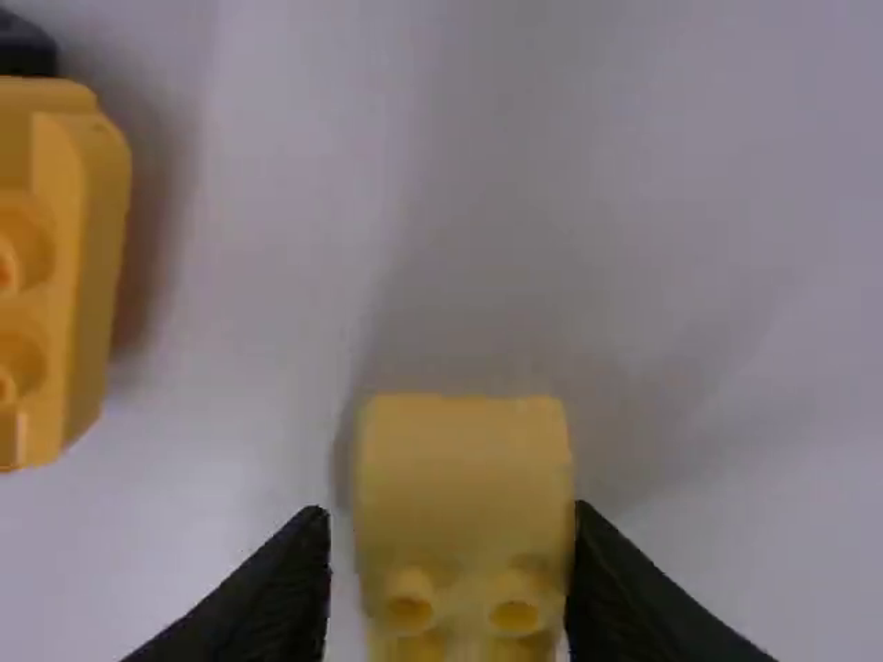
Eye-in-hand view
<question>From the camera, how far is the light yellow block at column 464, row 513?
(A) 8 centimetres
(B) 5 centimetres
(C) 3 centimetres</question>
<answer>(A)</answer>
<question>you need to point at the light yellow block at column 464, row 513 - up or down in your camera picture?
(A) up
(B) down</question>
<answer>(A)</answer>
